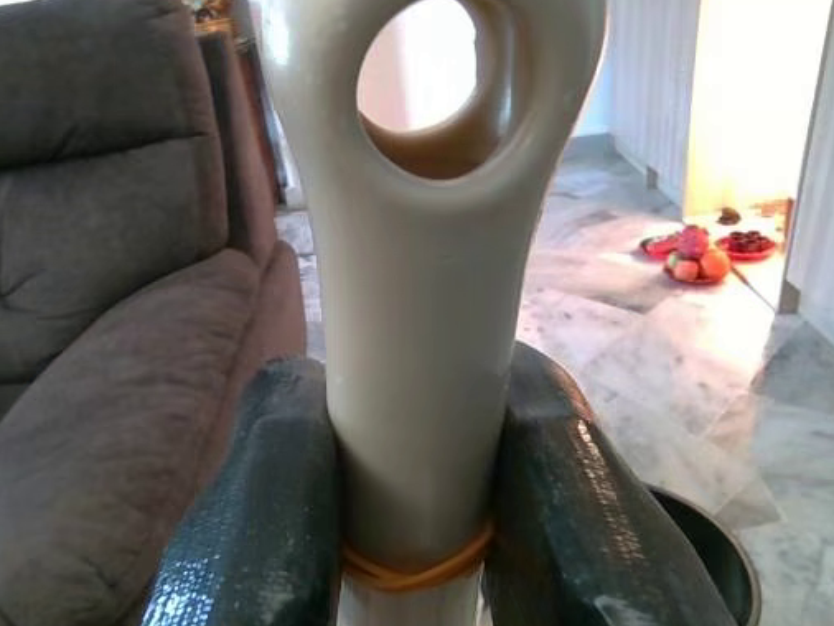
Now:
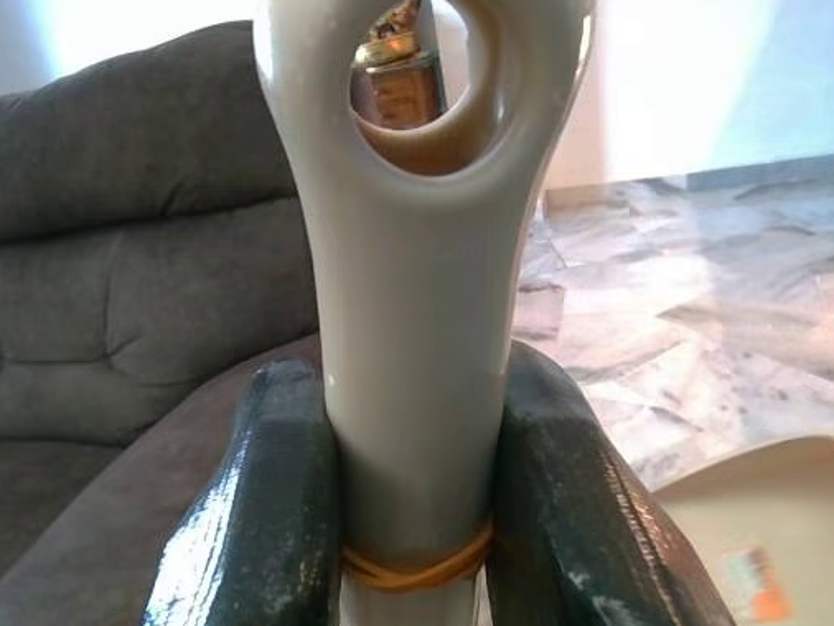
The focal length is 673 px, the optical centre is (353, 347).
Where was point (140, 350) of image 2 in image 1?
[42, 284]
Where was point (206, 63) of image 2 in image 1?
[94, 16]
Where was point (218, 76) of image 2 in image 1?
[110, 28]
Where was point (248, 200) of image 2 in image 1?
[140, 141]
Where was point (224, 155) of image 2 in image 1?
[117, 100]
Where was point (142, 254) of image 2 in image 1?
[36, 195]
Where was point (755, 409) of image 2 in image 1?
[550, 327]
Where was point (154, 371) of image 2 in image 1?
[58, 303]
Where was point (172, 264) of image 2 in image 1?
[70, 202]
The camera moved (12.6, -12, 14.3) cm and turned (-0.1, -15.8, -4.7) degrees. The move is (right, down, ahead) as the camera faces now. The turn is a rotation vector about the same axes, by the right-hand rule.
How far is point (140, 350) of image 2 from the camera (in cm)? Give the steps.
In image 1: (42, 284)
Lens distortion: small
Without the rotation = (42, 284) rotated by (0.1, 15.8, 4.7) degrees = (252, 272)
Parallax in x = 252 - 140 = 112 px
Pixels from centre = 252 - 353 = -101 px
Depth = (focal length * move right - pixels from centre * move ahead) / parallax = (673 * 12.6 - (-101) * 14.3) / 112 = (8479.8 - (-1444.3)) / 112 = 9924.1 / 112 = 88.6 cm
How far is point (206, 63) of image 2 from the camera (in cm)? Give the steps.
In image 1: (94, 16)
Lens distortion: small
Without the rotation = (94, 16) rotated by (0.1, 15.8, 4.7) degrees = (317, 22)
Parallax in x = 317 - 206 = 111 px
Pixels from centre = 317 - 353 = -36 px
Depth = (focal length * move right - pixels from centre * move ahead) / parallax = (673 * 12.6 - (-36) * 14.3) / 111 = (8479.8 - (-514.8)) / 111 = 8994.6 / 111 = 81.0 cm
